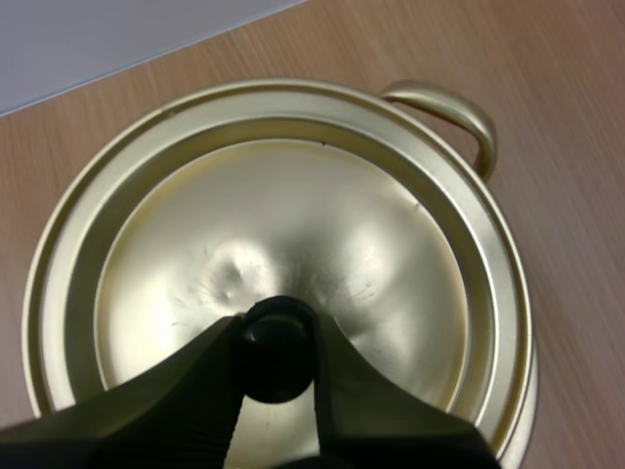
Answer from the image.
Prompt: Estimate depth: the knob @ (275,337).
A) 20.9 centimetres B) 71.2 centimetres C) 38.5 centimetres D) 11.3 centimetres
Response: D) 11.3 centimetres

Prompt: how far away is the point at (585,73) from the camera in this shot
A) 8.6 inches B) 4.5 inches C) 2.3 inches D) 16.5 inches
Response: A) 8.6 inches

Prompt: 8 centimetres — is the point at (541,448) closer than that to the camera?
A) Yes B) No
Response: B) No

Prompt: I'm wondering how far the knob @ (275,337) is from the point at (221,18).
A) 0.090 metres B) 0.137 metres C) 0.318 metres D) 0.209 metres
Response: D) 0.209 metres

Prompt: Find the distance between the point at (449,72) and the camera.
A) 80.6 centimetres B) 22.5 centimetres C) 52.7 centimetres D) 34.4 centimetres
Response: B) 22.5 centimetres

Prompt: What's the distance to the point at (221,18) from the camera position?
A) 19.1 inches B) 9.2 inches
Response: B) 9.2 inches

